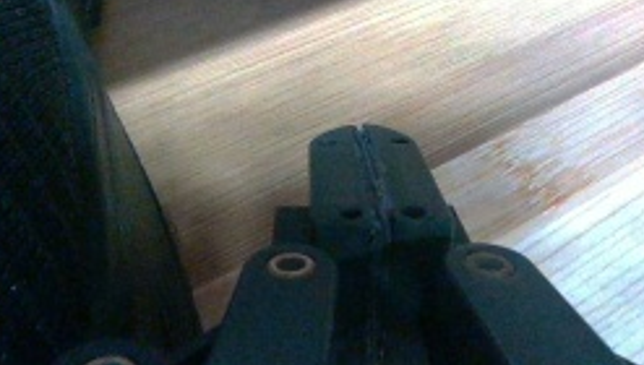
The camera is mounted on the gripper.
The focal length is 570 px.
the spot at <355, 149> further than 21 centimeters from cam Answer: no
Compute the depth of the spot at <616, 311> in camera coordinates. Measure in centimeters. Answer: Maybe 11.0 centimeters.
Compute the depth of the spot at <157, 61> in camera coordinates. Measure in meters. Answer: 0.141 meters.
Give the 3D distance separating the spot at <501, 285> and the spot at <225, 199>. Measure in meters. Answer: 0.067 meters
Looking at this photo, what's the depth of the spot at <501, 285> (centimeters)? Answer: Somewhere near 6.8 centimeters.
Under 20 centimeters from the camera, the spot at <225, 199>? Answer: yes
